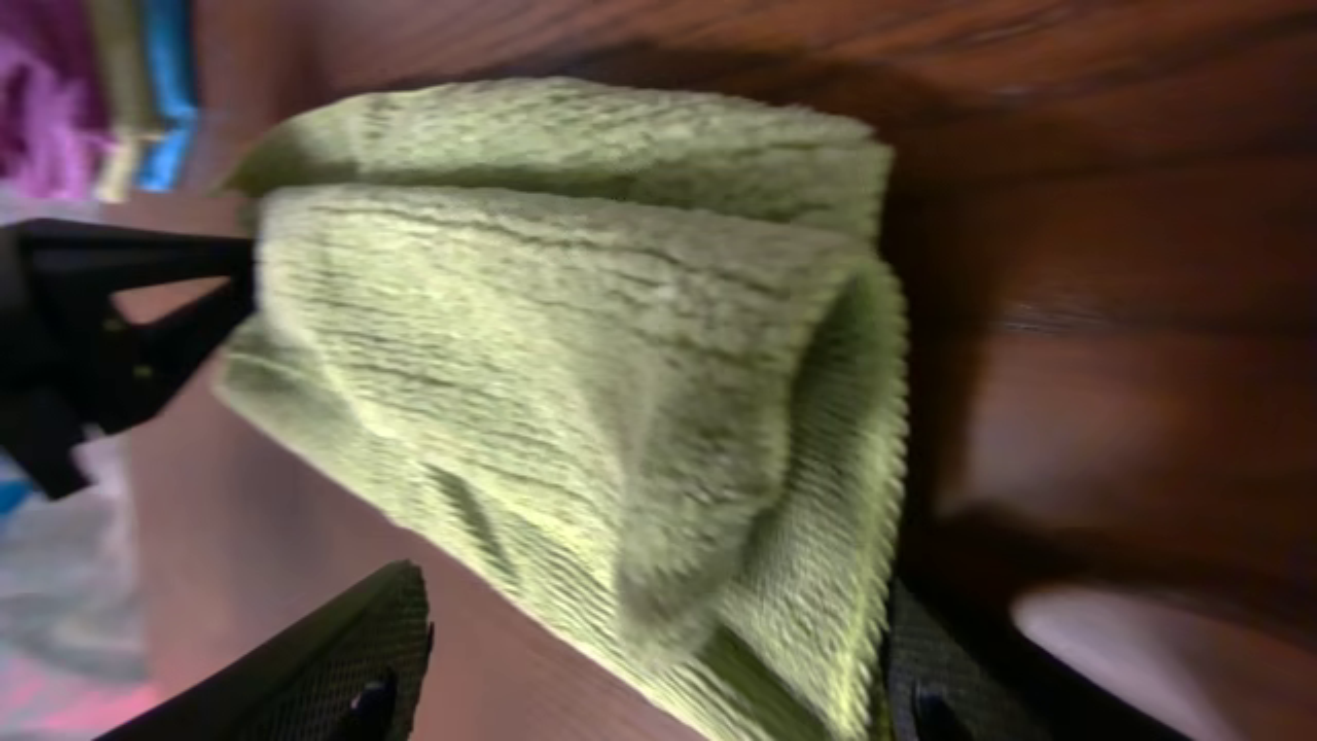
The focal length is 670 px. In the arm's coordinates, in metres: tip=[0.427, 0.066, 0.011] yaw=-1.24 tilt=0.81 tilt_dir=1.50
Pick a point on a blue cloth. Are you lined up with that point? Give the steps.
Blue cloth: at (167, 33)
Going straight down, the gripper lands at: (650, 612)
Gap right in the image: about -0.411 m
Gap up in the image: about 0.180 m
Image right, in the arm's axes = (cos(yaw), sin(yaw)) = (cos(-1.24), sin(-1.24)) = (0.325, -0.946)
Image up, in the arm's axes = (-sin(yaw), cos(yaw)) = (0.946, 0.325)
Move = gap right * image right + gap up * image up = -0.411 * (0.325, -0.946) + 0.180 * (0.946, 0.325) = (0.037, 0.447) m
New position = tip + move = (0.427, 0.066) + (0.037, 0.447) = (0.464, 0.513) m
Distance to move = sqrt(0.037^2 + 0.447^2) = 0.449 m
Lined up (within 0.02 m)? 0.449 >= 0.02, so no
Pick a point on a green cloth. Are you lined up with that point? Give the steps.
Green cloth: at (568, 346)
Going straight down, the gripper lands at: (650, 612)
Gap right in the image: about -0.017 m
Gap up in the image: about 0.037 m
Image right, in the arm's axes = (cos(yaw), sin(yaw)) = (cos(-1.24), sin(-1.24)) = (0.325, -0.946)
Image up, in the arm's axes = (-sin(yaw), cos(yaw)) = (0.946, 0.325)
Move = gap right * image right + gap up * image up = -0.017 * (0.325, -0.946) + 0.037 * (0.946, 0.325) = (0.029, 0.028) m
New position = tip + move = (0.427, 0.066) + (0.029, 0.028) = (0.456, 0.094) m
Distance to move = sqrt(0.029^2 + 0.028^2) = 0.040 m
Lined up (within 0.02 m)? 0.040 >= 0.02, so no
